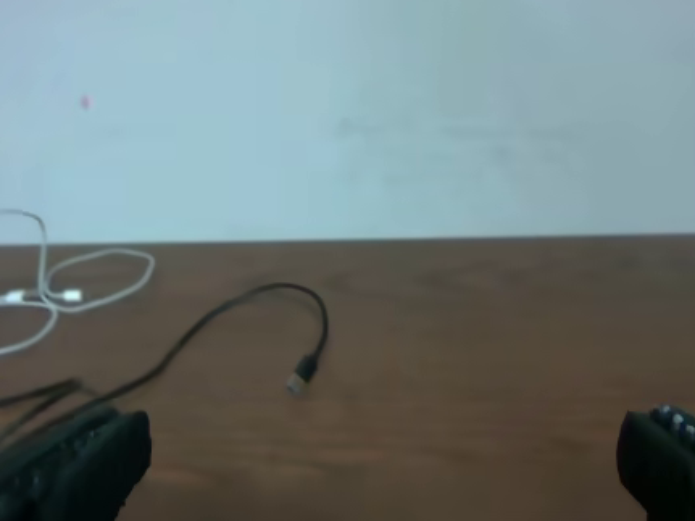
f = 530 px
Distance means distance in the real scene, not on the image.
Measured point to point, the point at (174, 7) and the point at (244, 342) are 35cm apart.
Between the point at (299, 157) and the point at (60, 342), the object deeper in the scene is the point at (299, 157).
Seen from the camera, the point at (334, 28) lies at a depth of 56cm.
